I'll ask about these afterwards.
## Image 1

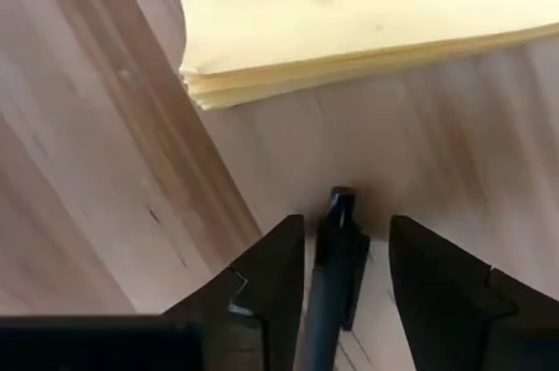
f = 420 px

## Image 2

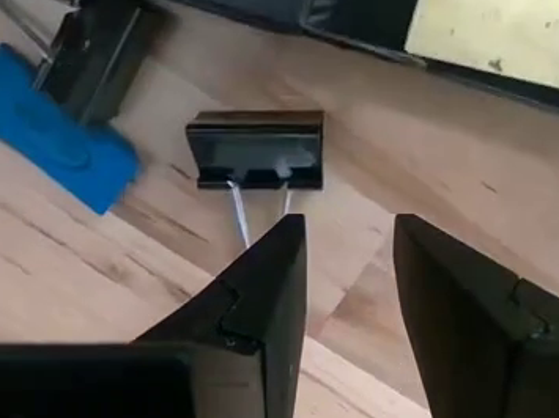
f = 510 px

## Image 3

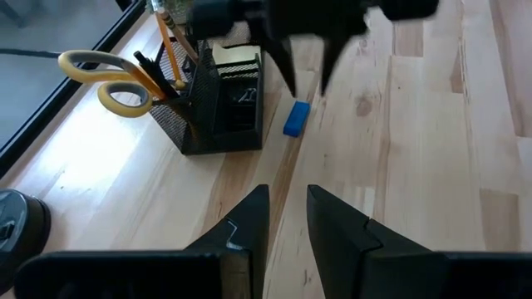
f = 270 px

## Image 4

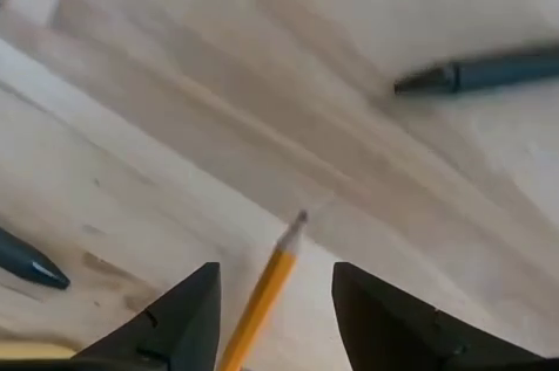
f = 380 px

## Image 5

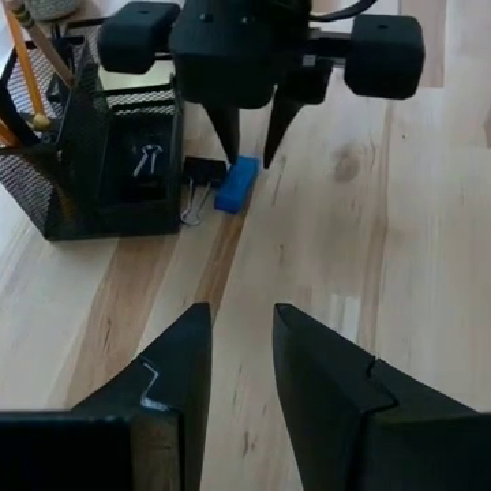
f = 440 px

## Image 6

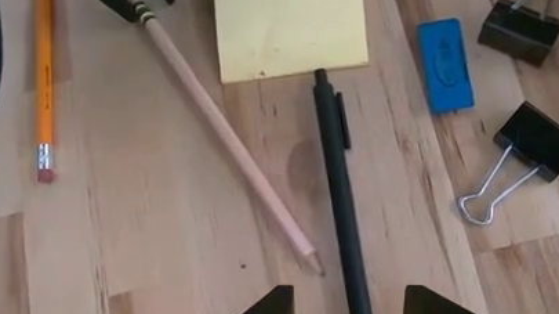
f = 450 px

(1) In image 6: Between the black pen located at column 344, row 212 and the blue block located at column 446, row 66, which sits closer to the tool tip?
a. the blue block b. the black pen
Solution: b.
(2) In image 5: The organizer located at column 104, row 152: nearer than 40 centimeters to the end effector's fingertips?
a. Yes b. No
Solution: a.
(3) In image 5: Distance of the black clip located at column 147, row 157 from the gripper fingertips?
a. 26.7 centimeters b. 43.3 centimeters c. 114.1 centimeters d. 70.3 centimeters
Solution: a.
